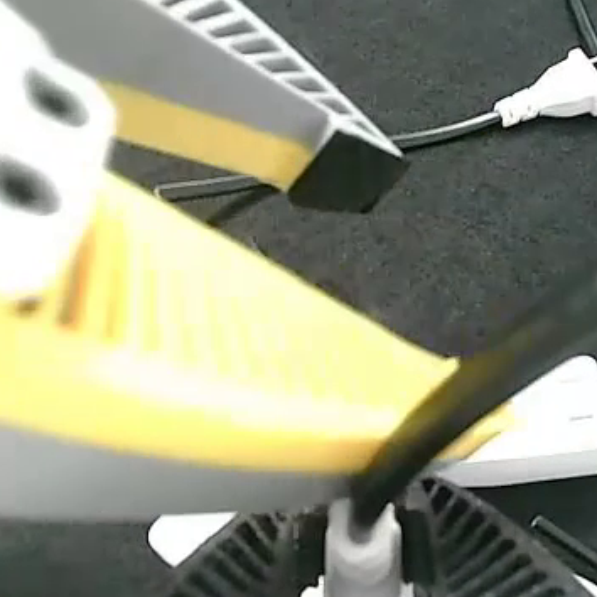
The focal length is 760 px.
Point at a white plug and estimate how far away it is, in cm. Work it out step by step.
Pixel: (572, 90)
Edge pixels: (548, 68), (580, 114)
Apparent span = √((580 − 548)² + (114 − 68)²) = 56 px
Real span ≈ 2.1 cm
Depth = focal length × real span ÷ apparent span = 760 × 2.1 ÷ 56 = 28.5 cm
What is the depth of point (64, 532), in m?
0.205
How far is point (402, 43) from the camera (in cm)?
29.8
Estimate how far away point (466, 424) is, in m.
0.081
